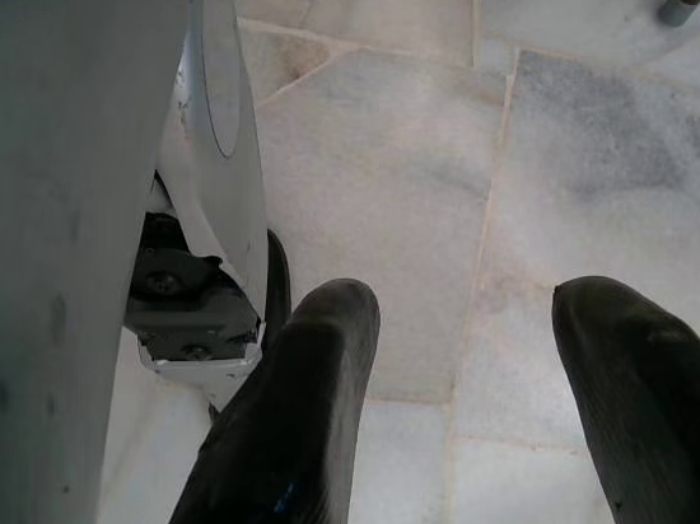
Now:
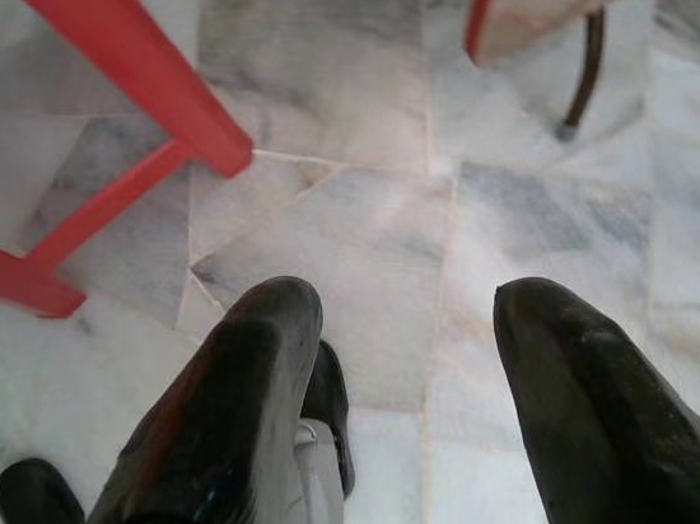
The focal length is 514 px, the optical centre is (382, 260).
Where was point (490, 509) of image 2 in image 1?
[527, 517]
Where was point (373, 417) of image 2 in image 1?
[384, 411]
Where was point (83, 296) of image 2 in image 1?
out of view
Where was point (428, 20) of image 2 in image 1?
out of view
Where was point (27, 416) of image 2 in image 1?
out of view
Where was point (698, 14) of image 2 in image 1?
out of view
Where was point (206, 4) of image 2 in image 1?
out of view
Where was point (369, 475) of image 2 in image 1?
[377, 481]
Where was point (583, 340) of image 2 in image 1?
on the gripper
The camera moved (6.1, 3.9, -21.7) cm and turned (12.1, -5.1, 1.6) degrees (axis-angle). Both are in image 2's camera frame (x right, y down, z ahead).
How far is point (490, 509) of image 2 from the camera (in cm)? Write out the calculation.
Match in image 1: (527, 517)
Lens distortion: small
Corrected for the turn = (527, 517) rotated by (-12.1, 5.1, -1.6) degrees = (614, 678)
Disparity in y = 678 - 509 = 169 px
Pixels from centre = 678 - 260 = 418 px
Depth = (focal length × move down - pixels from centre × move ahead) / disparity = (514 × 3.9 - 418 × (-21.7)) / 169 = (2004.6 - (-9070.6)) / 169 = 11075.2 / 169 = 65.5 cm
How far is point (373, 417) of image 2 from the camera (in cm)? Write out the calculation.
Match in image 1: (384, 411)
Lens distortion: small
Corrected for the turn = (384, 411) rotated by (-12.1, 5.1, -1.6) degrees = (439, 539)
Disparity in y = 539 - 417 = 122 px
Pixels from centre = 539 - 260 = 279 px
Depth = (focal length × move down - pixels from centre × move ahead) / disparity = (514 × 3.9 - 279 × (-21.7)) / 122 = (2004.6 - (-6054.3)) / 122 = 8058.9 / 122 = 66.1 cm
